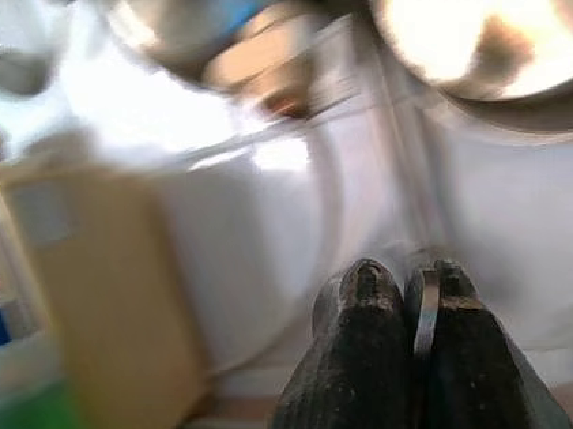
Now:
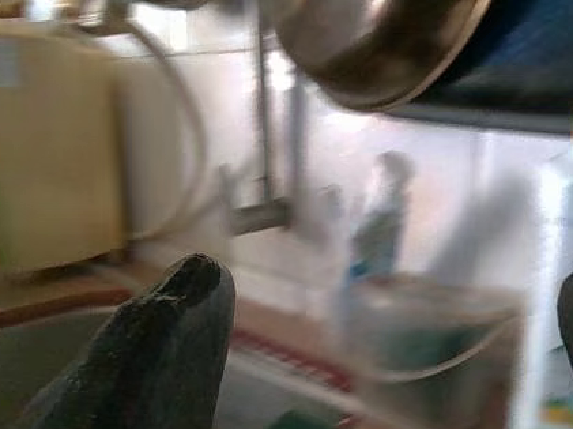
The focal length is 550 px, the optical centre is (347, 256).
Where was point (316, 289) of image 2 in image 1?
hidden
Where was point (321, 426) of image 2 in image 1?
out of view
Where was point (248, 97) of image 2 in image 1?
[362, 167]
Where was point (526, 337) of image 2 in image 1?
out of view
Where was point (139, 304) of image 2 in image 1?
on the gripper
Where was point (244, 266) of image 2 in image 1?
hidden
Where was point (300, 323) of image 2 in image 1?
hidden
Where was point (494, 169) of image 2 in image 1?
out of view
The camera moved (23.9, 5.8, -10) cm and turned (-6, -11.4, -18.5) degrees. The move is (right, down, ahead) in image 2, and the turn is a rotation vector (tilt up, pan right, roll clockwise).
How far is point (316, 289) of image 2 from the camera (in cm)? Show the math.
In image 1: hidden, so can't triangulate
Depth by eye ≈ 55.6 cm
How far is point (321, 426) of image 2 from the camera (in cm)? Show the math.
In image 1: out of view, so can't triangulate
Depth by eye ≈ 32.7 cm
